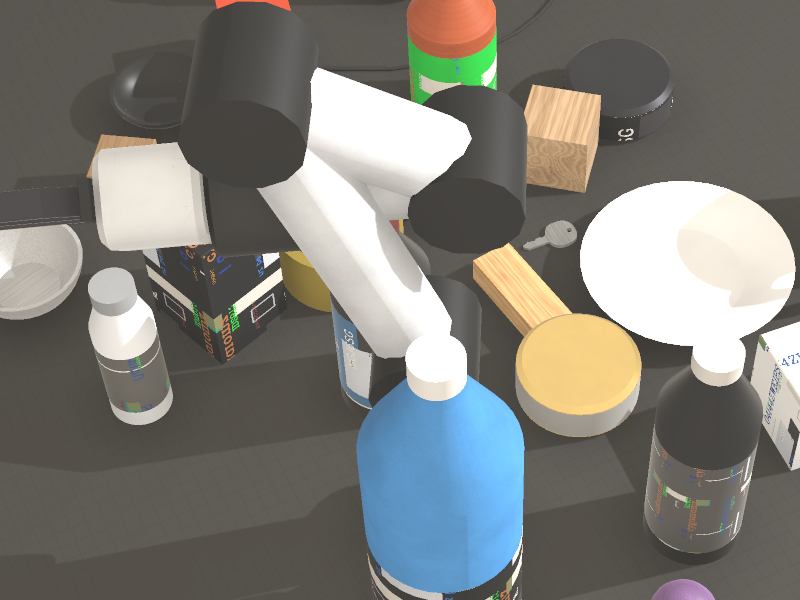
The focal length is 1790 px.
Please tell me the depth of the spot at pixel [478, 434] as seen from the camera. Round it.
about 3 feet
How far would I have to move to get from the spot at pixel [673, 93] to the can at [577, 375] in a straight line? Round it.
about 1 foot
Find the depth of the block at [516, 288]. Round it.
about 4 feet
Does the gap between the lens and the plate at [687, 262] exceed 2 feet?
yes
